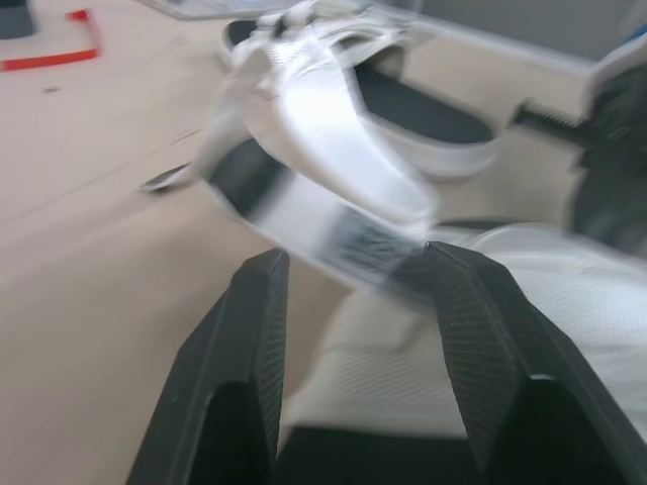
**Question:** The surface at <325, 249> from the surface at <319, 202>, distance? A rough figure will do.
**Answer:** The Euclidean distance from the surface at <325, 249> to the surface at <319, 202> measures 1 cm.

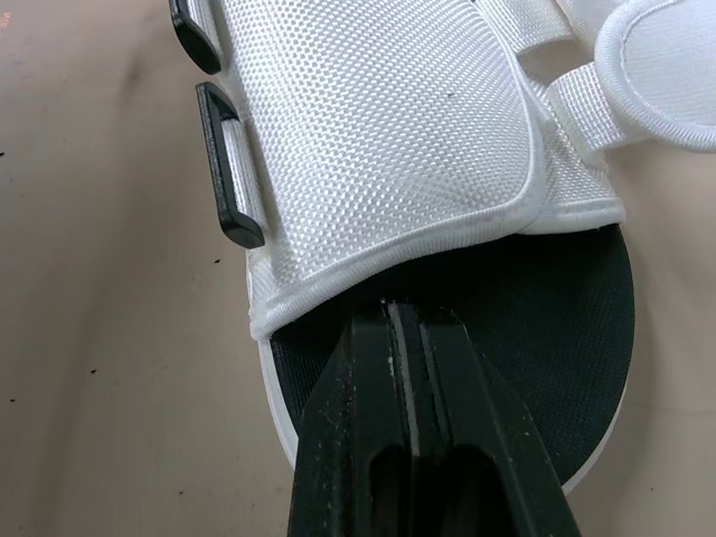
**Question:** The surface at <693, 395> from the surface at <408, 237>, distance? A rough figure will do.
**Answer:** The Euclidean distance from the surface at <693, 395> to the surface at <408, 237> measures 10 cm.

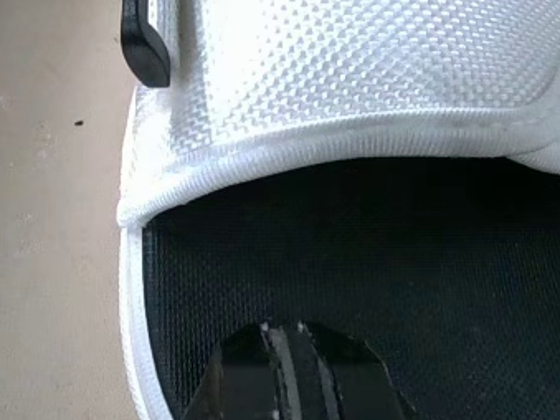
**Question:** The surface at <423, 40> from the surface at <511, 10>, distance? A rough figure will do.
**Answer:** The Euclidean distance from the surface at <423, 40> to the surface at <511, 10> measures 2 cm.

